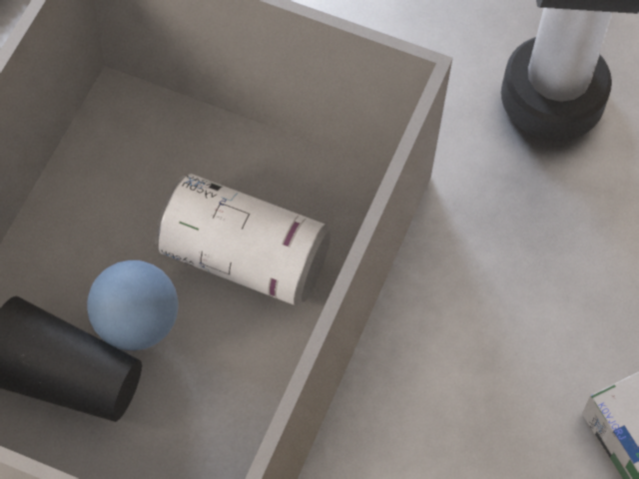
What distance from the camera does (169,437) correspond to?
116.1 cm

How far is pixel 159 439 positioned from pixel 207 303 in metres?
0.117

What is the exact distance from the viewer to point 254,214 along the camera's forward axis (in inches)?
46.41

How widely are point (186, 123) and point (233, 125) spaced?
0.039 m

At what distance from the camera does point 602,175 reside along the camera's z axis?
1.284 m

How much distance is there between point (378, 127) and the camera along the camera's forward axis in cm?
122.8

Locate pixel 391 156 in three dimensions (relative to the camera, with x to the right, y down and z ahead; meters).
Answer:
(0.058, -0.067, 1.256)

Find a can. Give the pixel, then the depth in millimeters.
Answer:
[242,239], 1171 millimeters

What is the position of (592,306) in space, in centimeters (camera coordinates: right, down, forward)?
(21.4, 5.3, 122.7)

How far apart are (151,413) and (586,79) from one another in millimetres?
437

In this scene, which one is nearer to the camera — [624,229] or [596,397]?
[596,397]

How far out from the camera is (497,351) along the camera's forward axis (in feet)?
3.956

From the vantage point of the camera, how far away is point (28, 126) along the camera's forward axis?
1200 millimetres

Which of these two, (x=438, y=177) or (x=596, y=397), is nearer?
(x=596, y=397)

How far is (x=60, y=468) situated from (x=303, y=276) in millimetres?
227

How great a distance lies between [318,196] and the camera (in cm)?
126.3

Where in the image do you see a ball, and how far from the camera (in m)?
(132, 305), 1.124 m

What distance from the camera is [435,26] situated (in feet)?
4.429
